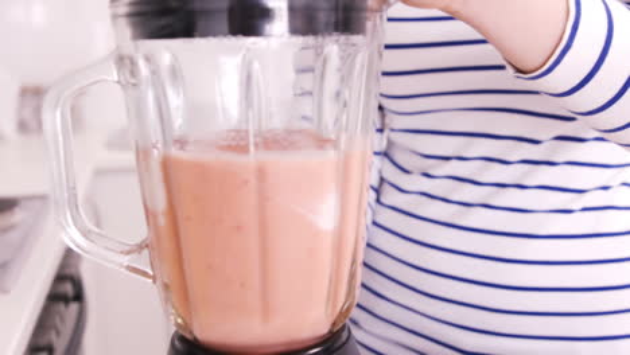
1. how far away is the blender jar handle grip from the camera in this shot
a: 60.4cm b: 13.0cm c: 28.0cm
a
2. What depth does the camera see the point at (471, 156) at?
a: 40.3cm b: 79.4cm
b
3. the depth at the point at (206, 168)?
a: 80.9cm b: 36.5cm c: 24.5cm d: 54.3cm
d
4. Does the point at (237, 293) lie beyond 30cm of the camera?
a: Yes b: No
a
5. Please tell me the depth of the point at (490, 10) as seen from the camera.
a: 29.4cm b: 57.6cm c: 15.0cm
b
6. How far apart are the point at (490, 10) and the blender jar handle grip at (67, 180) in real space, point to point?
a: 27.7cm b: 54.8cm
a
